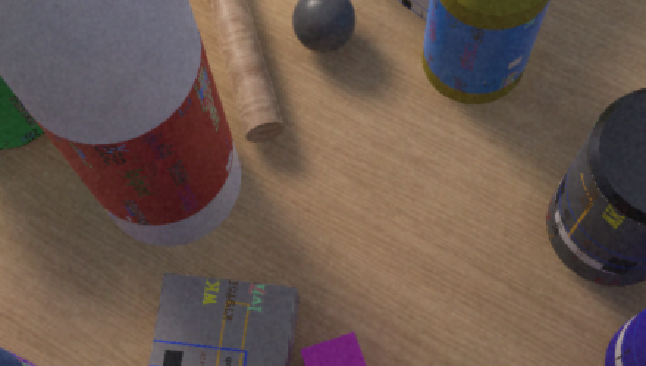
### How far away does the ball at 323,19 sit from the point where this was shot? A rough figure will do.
That's 0.56 m.

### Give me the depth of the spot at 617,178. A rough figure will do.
The depth is 0.44 m.

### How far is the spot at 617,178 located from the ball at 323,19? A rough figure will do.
About 0.21 m, straight-line.

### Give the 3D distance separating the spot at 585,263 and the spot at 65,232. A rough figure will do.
Best guess: 0.31 m.

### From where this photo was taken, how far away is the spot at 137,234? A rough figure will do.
Roughly 0.54 m from the viewpoint.

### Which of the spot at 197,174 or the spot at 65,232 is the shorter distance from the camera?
The spot at 197,174 sits closer.

